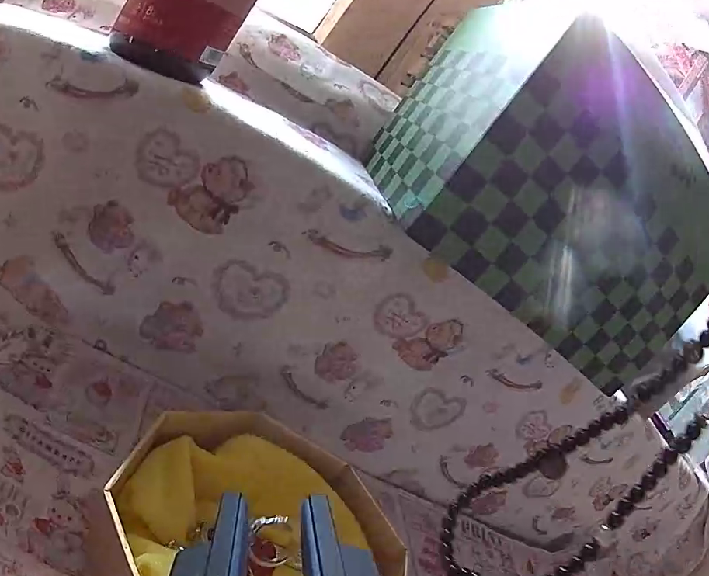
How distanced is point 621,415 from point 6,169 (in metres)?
0.409

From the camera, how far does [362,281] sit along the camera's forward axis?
0.228m

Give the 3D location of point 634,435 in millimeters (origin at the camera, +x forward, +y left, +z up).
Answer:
(322, -230, -102)

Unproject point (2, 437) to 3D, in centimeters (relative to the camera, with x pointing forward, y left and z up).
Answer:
(14.7, 14.1, -5.5)

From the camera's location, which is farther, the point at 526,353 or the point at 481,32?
the point at 526,353

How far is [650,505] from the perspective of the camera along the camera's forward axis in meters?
0.381

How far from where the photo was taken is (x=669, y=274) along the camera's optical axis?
220mm

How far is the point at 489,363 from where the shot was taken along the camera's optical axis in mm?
265

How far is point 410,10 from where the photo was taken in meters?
0.320

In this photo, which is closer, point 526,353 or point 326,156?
point 326,156

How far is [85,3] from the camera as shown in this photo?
0.227m

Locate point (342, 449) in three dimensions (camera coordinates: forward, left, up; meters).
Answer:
(0.283, 0.006, -0.099)

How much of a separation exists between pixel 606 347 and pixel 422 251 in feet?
0.392

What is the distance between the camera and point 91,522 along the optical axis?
13.3cm

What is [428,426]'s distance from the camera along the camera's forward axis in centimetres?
28.2

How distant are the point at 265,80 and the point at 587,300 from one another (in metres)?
0.221

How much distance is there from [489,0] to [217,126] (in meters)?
0.274

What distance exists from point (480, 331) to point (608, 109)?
0.134 metres

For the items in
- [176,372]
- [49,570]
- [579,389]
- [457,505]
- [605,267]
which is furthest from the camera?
[457,505]

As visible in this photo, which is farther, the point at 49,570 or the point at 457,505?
the point at 457,505

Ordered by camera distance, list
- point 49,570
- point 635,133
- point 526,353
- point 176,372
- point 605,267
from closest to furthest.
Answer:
point 49,570, point 635,133, point 605,267, point 176,372, point 526,353

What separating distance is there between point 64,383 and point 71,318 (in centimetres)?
3.5

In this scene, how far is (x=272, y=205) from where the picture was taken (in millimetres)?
206
